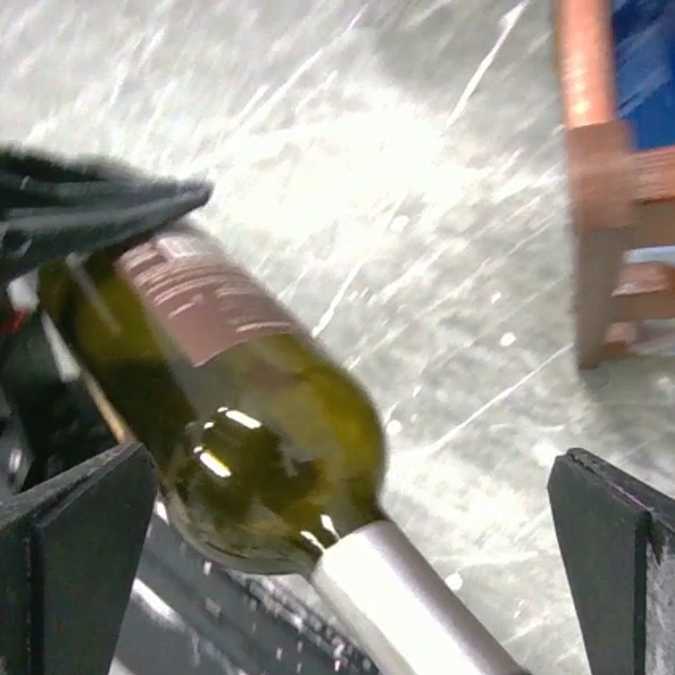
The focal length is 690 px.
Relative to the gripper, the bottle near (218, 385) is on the left.
